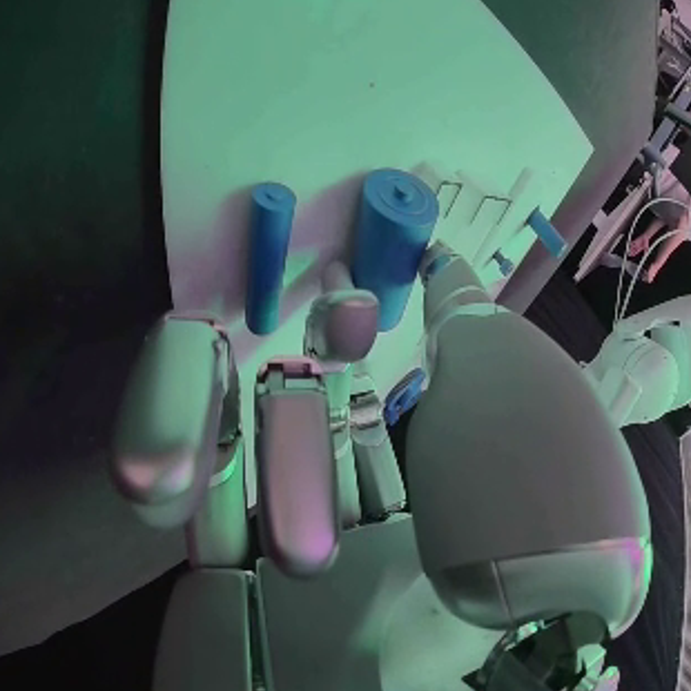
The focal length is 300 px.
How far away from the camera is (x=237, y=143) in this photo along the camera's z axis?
3.11 inches

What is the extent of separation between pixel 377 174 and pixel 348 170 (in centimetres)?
1.2

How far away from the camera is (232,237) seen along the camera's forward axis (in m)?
0.100

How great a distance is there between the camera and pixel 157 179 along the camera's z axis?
0.243 feet

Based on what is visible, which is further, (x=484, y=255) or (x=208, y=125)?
(x=484, y=255)

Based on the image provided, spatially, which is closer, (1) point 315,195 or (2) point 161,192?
(2) point 161,192

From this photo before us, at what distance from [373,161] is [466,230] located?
78 mm

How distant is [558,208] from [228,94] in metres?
0.381

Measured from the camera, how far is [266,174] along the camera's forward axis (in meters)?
0.091

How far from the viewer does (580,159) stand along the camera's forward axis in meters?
0.227

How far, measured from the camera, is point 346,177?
110 millimetres

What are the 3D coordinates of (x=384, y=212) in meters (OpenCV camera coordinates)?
(0.013, -0.038, 0.103)

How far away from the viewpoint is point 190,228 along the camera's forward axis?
0.088 m

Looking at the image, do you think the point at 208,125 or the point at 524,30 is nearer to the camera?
the point at 208,125

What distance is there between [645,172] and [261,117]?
5.771ft

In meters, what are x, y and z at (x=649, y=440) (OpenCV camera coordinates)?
(2.253, 0.602, 1.440)

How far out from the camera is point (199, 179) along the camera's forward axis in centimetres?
8.0

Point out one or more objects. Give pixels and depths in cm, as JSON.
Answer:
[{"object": "thinner blue peg", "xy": [273, 252], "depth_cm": 9.6}, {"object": "thick blue cylinder", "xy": [388, 246], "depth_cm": 11.1}]
